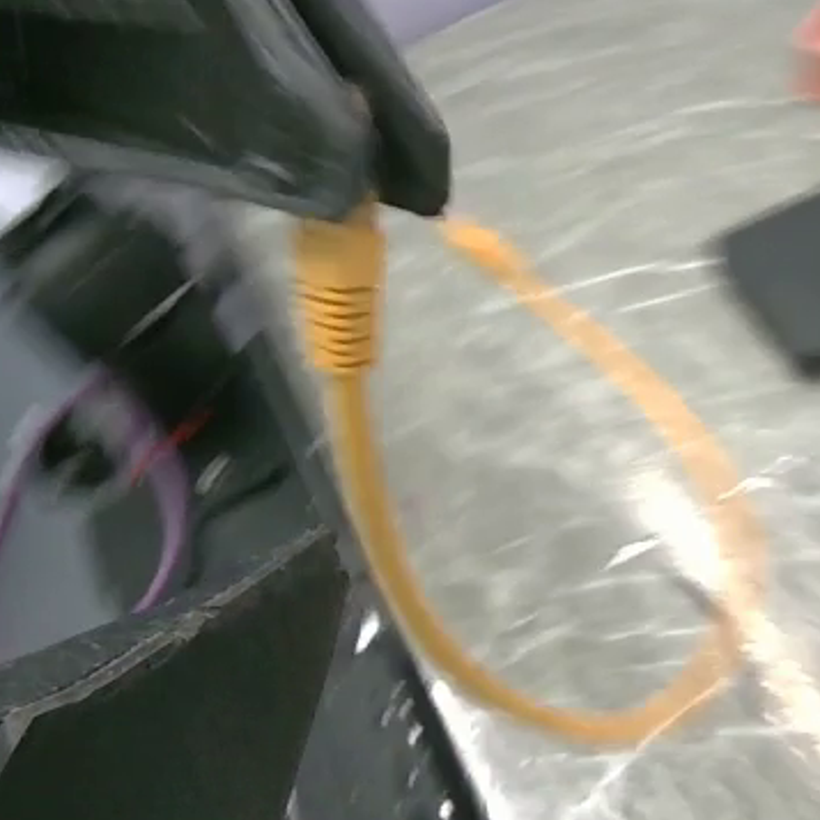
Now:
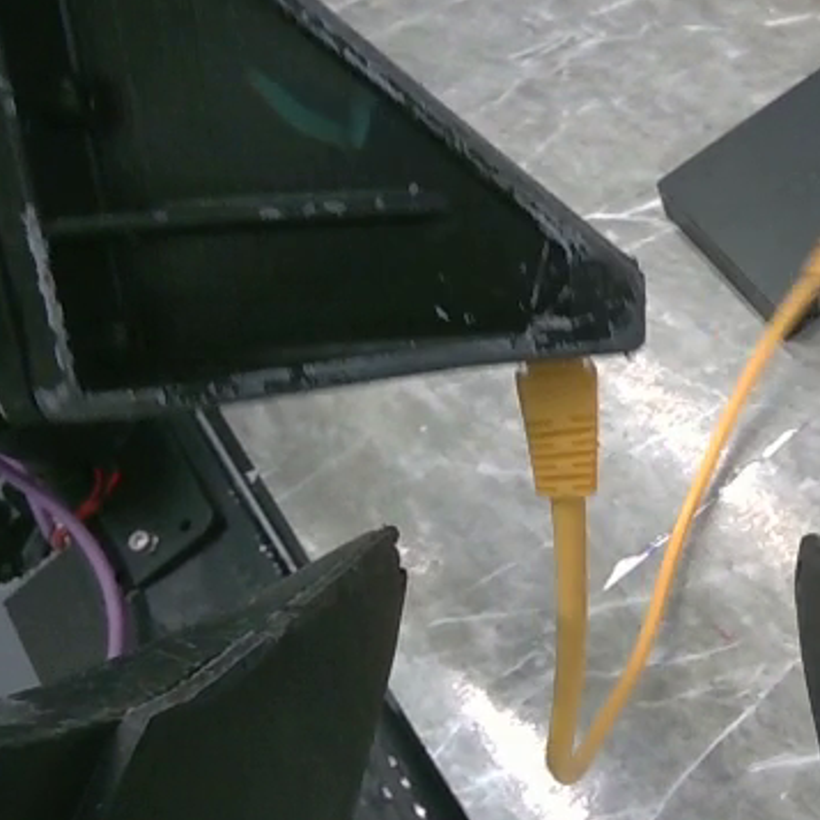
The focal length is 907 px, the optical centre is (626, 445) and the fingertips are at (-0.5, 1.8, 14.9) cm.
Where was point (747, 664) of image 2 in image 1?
[728, 643]
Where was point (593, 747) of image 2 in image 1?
[576, 699]
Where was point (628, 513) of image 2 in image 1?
[640, 507]
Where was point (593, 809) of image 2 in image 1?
[572, 752]
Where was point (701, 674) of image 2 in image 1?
[686, 646]
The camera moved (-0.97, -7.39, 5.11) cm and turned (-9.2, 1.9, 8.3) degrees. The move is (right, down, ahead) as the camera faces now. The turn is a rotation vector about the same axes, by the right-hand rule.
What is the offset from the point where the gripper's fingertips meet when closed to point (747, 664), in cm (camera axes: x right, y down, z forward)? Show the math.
Same point in image 1: (728, 643)
Lens distortion: small
With the camera's turn undone = (728, 643) rotated by (9.2, -1.9, -8.3) degrees = (712, 480)
Parallax in y = 480 - 664 = -184 px
Pixels from centre = 480 - 445 = 35 px
Depth = (focal length × move down - pixels from centre × move ahead) / parallax = (907 × (-7.39) - 35 × 5.11) / (-184) = (-6702.73 - 178.85) / (-184) = -6881.58 / (-184) = 37.4 cm
Right of the camera = (x - centre x) × depth / focal length = (747 - 626) × 37.4 / 907 = 5.0 cm
Down from the camera = (y - centre y) × depth / focal length = (664 - 445) × 37.4 / 907 = 9.0 cm
Offset = (right, down, depth) - fingertips = (5.0, 9.0, 37.4) - (-0.5, 1.8, 14.9) = (5.5, 7.2, 22.5) cm
Would closing now pinch that exact spot? no
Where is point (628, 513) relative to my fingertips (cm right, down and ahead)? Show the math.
Same point in image 1: (640, 507)
Lens distortion: small
With the camera's turn undone = (640, 507) rotated by (9.2, -1.9, -8.3) degrees = (608, 361)
Parallax in y = 361 - 513 = -152 px
Pixels from centre = 361 - 445 = -84 px
Depth = (focal length × move down - pixels from centre × move ahead) / parallax = (907 × (-7.39) - (-84) × 5.11) / (-152) = (-6702.73 - (-429.24)) / (-152) = -6273.49 / (-152) = 41.3 cm
Right of the camera = (x - centre x) × depth / focal length = (628 - 626) × 41.3 / 907 = 0.1 cm
Down from the camera = (y - centre y) × depth / focal length = (513 - 445) × 41.3 / 907 = 3.1 cm
Offset = (right, down, depth) - fingertips = (0.1, 3.1, 41.3) - (-0.5, 1.8, 14.9) = (0.6, 1.3, 26.4) cm
Would closing now pinch that exact spot? no
